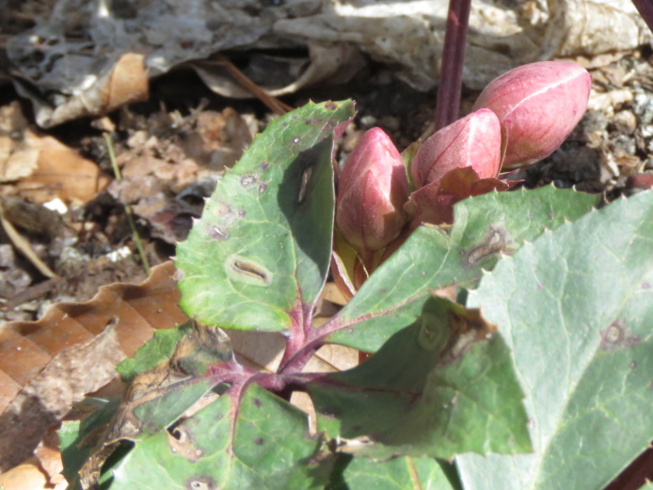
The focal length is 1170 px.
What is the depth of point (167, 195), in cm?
33.0
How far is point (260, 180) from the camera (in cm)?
22.8
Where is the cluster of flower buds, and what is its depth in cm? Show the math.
Location: (453, 162)
Endpoints: (338, 235), (588, 75)
Apparent size = sqrt((588 - 338)^2 + (235 - 75)^2) = 297 px
Real size ≈ 5.9 cm
Distance from the camera = focal length * real size / apparent size = 1170 * 5.9 / 297 = 23.2 cm
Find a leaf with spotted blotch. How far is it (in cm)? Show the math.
Location: (452, 258)
Endpoints: (327, 337), (596, 195)
Apparent size = sqrt((596 - 327)^2 + (337 - 195)^2) = 304 px
Real size ≈ 5.6 cm
Distance from the camera = focal length * real size / apparent size = 1170 * 5.6 / 304 = 21.6 cm
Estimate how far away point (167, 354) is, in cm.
21.5
